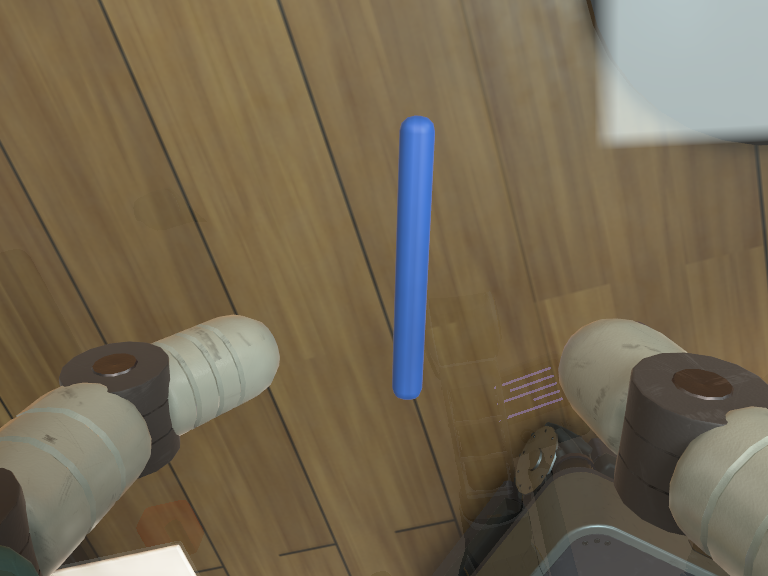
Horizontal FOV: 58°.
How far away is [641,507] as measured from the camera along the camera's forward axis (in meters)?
0.163

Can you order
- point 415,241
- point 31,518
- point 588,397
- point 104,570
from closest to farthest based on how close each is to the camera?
point 31,518, point 588,397, point 415,241, point 104,570

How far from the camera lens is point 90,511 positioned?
14.5 cm

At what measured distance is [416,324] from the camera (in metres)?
0.303

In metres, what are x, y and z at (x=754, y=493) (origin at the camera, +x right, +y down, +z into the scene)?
(0.071, 0.039, 0.133)

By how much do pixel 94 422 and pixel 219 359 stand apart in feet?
0.127

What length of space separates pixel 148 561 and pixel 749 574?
33.0 centimetres

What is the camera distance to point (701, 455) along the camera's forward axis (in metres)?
0.144

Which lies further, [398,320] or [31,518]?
[398,320]

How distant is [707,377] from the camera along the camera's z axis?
0.161 meters

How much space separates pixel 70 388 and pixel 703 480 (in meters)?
0.140

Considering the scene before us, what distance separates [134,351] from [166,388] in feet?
0.047

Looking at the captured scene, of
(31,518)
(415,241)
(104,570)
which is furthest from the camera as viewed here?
(104,570)

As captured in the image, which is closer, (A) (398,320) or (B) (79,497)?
(B) (79,497)

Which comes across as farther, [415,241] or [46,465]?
[415,241]

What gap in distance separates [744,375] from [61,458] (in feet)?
0.500

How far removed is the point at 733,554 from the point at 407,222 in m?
0.177

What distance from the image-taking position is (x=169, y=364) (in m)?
0.177

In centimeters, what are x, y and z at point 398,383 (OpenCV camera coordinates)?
(0.7, 4.3, 31.6)

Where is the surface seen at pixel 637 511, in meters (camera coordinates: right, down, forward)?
(0.060, 0.053, 0.164)

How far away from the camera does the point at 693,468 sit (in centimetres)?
14.5

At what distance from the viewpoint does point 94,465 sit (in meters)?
0.148

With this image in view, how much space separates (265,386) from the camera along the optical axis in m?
0.199
